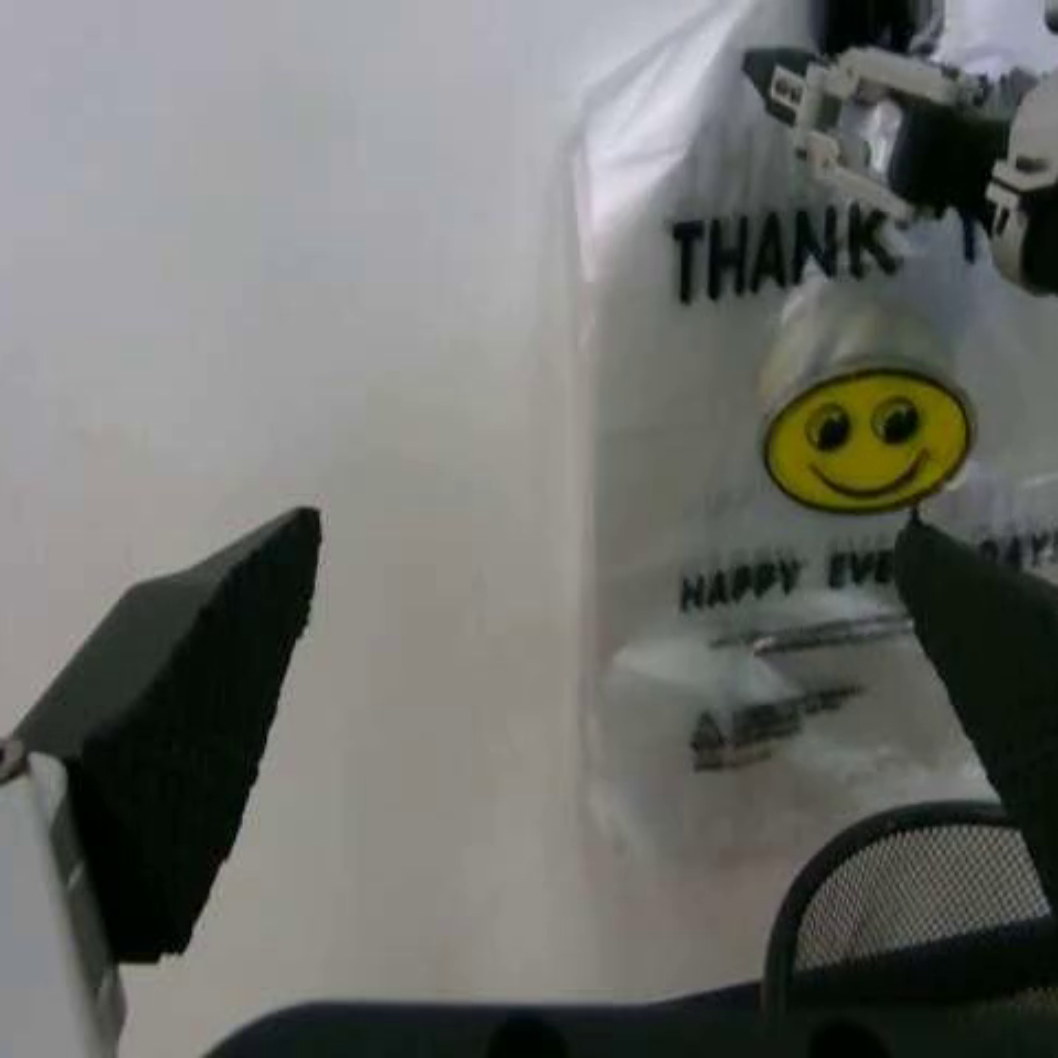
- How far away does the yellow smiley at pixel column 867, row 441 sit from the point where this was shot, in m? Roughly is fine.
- 0.39 m.
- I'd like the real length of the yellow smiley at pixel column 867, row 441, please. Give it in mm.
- My estimate is 112 mm.
